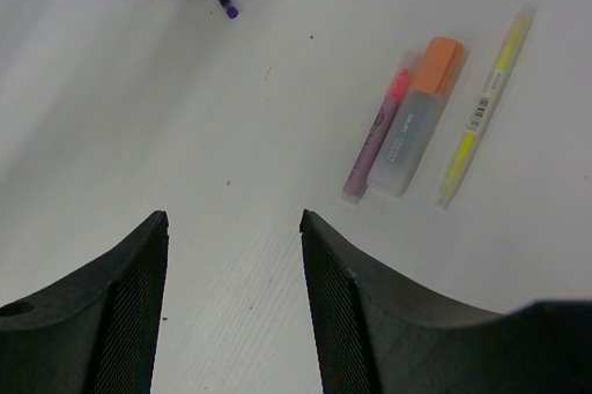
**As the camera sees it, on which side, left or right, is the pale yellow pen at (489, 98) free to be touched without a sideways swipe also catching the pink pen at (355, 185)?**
right

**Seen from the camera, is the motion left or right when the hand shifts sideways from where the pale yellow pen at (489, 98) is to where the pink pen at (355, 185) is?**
left

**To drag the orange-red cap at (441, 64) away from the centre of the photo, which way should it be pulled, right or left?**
right

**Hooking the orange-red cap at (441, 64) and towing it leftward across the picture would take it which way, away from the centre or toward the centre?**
toward the centre

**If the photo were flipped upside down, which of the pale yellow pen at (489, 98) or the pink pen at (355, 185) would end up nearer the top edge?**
the pink pen

